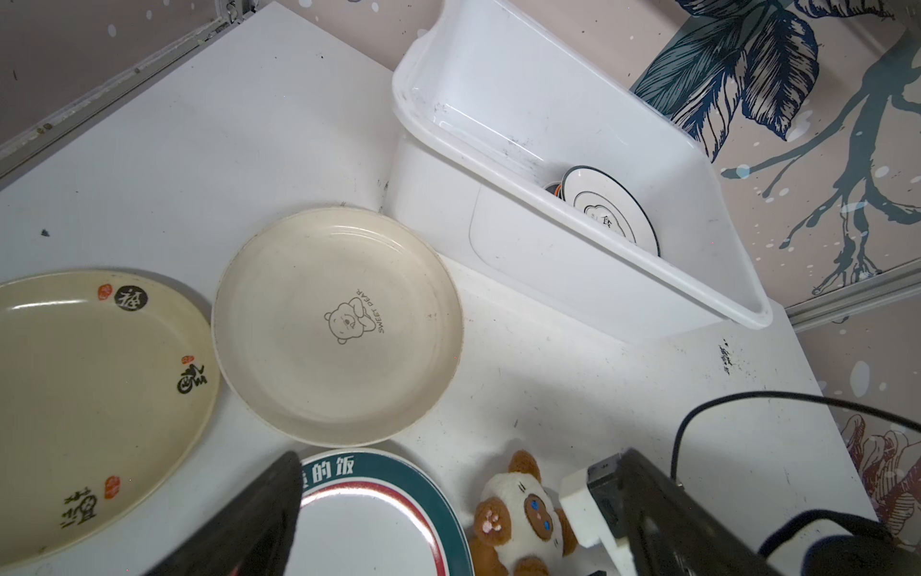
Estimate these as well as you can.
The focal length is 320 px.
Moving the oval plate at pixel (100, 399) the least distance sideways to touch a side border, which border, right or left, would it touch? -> left
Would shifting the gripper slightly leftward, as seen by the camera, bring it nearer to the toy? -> no
